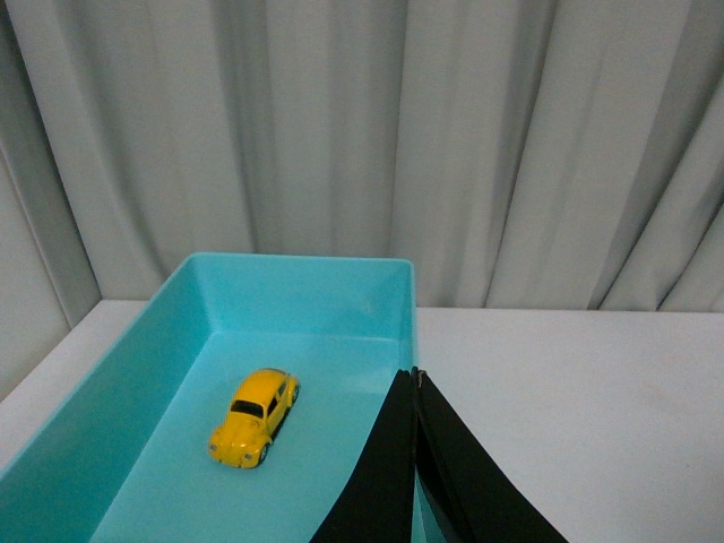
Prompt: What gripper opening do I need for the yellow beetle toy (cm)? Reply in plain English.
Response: I'd put it at 4.5 cm.

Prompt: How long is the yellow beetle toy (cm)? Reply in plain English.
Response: 9.1 cm end to end.

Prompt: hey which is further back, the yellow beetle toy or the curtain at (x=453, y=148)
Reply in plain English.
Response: The curtain is further away.

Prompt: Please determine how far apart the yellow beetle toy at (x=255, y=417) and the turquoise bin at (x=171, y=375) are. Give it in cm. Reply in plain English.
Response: Close to 11.8 cm.

